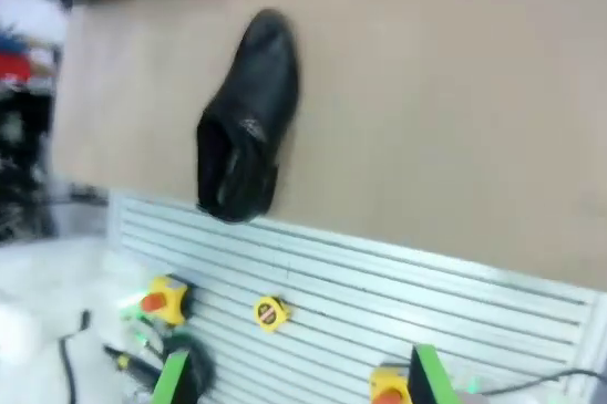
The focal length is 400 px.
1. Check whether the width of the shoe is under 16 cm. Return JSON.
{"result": true}
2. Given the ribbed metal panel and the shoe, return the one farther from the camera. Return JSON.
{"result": "ribbed metal panel"}
